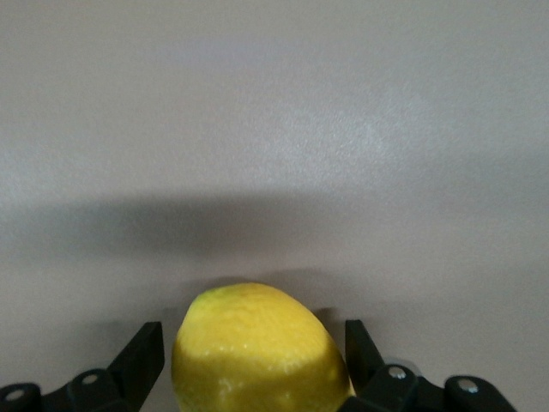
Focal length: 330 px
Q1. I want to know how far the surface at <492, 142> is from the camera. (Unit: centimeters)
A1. I'd estimate 15.6 centimeters.

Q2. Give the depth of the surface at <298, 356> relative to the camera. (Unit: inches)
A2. The surface at <298, 356> sits about 4.8 inches away.

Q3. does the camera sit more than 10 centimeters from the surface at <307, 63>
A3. yes

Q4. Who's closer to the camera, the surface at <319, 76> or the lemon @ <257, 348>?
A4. The lemon @ <257, 348> is closer to the camera.

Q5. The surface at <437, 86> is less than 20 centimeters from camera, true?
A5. yes

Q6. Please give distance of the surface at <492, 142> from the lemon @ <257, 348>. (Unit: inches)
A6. About 5.6 inches apart.

